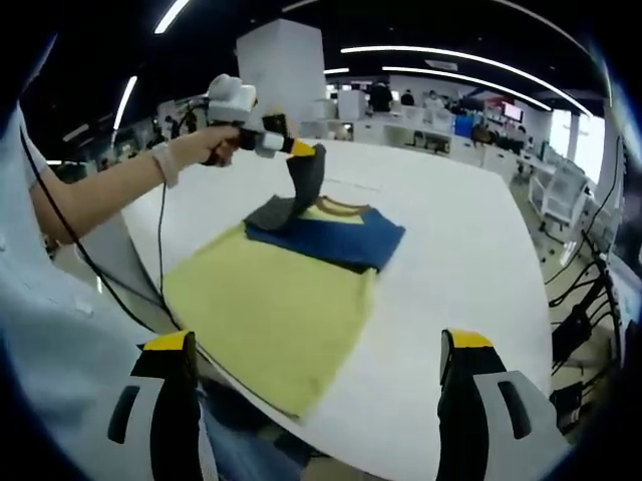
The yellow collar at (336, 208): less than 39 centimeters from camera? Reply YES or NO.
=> NO
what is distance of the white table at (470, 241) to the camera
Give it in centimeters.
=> About 37.4 centimeters
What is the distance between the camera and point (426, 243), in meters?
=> About 0.381 meters
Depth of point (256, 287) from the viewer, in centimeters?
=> About 32.5 centimeters
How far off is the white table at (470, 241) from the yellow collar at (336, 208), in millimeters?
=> About 325 millimeters
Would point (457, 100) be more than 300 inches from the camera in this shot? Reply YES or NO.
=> NO
